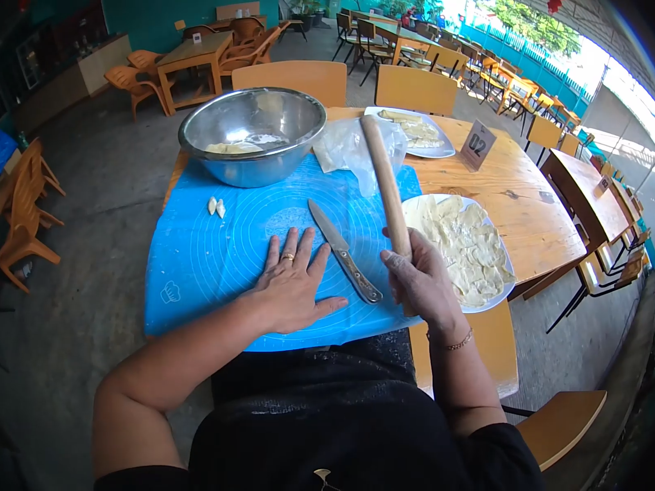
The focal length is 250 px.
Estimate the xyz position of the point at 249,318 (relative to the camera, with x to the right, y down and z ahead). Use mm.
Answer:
(-85, 80, 261)

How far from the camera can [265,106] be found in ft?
1.40

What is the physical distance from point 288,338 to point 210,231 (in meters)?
0.22

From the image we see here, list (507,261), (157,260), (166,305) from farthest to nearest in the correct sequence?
(507,261) → (157,260) → (166,305)

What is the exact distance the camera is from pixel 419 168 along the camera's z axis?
52.9cm

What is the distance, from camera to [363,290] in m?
0.35

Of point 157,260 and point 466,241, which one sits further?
point 466,241

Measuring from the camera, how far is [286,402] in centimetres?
24.8

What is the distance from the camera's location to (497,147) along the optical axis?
684mm

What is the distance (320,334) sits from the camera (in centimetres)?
32.9

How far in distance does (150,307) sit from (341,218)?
0.34 m

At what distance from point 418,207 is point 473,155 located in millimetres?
301

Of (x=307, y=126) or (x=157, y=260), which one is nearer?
(x=157, y=260)

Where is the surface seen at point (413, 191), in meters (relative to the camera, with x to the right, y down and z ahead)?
(0.177, -0.110, 0.487)

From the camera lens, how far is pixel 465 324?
0.27 metres

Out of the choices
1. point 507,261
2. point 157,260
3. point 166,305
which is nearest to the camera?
point 166,305

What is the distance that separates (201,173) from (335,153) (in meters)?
0.27

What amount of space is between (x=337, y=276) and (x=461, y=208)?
0.990 feet

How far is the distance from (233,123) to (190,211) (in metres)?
0.24

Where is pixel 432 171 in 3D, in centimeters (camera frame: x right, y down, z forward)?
(24.5, -17.1, 53.1)

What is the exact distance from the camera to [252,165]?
0.41 metres

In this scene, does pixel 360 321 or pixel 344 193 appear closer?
pixel 360 321

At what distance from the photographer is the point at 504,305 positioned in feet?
2.30
